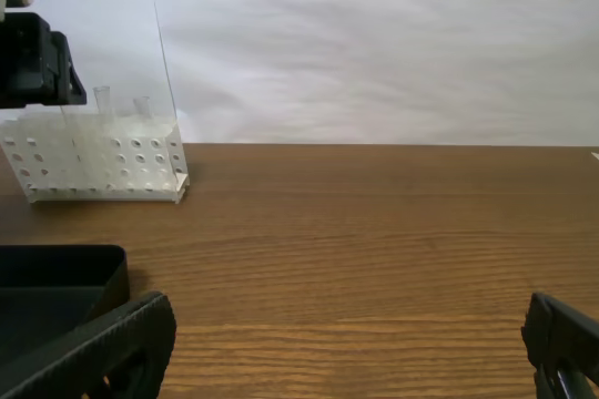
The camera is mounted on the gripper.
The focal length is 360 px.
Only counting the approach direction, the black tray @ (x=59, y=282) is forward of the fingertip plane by 0.143 m.
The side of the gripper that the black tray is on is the left.
